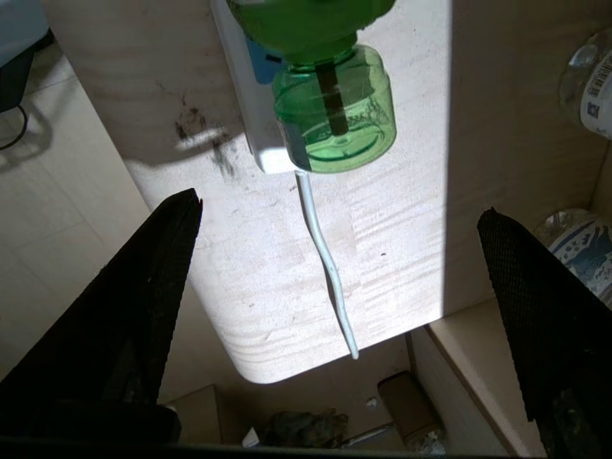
Can you see whether the surface at column 451, row 269 or the surface at column 217, row 48 is farther from the camera?
The surface at column 451, row 269

Estimate the distance from the camera to the surface at column 94, row 145. (Unit: m)
1.022 metres

The surface at column 477, row 101: less than 0.55 metres from camera?
Yes

Can you estimate how far the surface at column 217, row 48 is from the surface at column 451, row 269? (Unit: m)
0.276 metres

closest to cam between the surface at column 292, row 241 and the surface at column 176, row 393?
The surface at column 292, row 241

Give the depth of the surface at column 349, row 321 relative to the camera. (Unit: m)
0.362 metres

